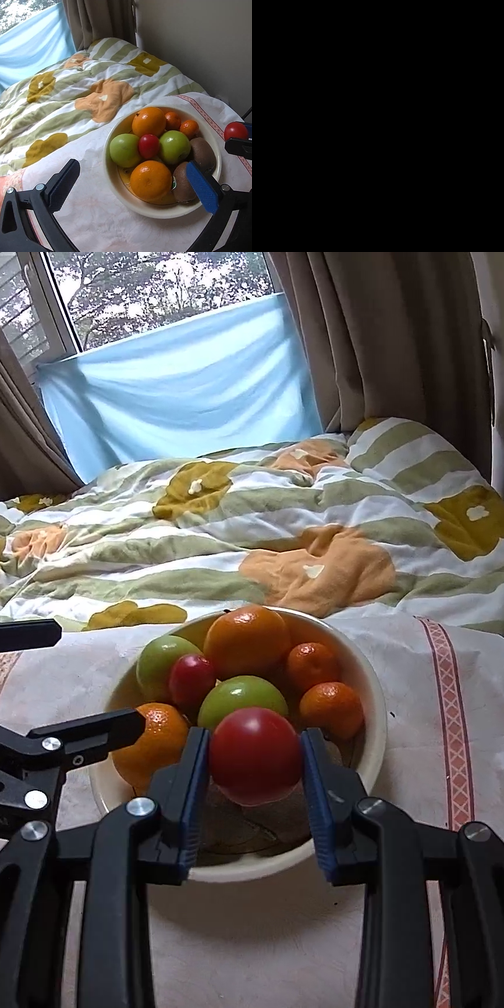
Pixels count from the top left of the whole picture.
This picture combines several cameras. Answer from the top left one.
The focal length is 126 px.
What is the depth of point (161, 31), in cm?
77.7
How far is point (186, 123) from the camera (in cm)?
20.8
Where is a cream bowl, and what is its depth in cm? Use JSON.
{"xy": [218, 163], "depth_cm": 16.6}
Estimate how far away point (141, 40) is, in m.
1.035
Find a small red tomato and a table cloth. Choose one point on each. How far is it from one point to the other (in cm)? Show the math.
Small red tomato: at (148, 145), depth ≈ 17.1 cm
Table cloth: at (101, 220), depth ≈ 15.3 cm
Gap across the image ≈ 14.4 cm
Depth gap = 17.1 − 15.3 = 1.8 cm
Total distance = √(gap across the image² + depth gap²) = √(14.4² + 1.8²) = 14.5 cm
